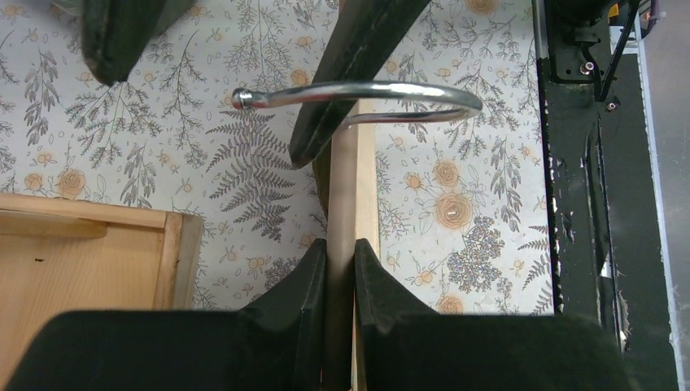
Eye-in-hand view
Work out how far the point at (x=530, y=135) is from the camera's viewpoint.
40.4 cm
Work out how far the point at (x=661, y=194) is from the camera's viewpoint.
39.8 cm
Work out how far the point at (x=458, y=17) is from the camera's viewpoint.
41.9 cm
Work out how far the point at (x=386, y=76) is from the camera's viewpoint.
40.4 cm
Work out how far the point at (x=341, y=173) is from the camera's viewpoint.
12.8 cm
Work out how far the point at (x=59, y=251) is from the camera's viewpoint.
35.6 cm
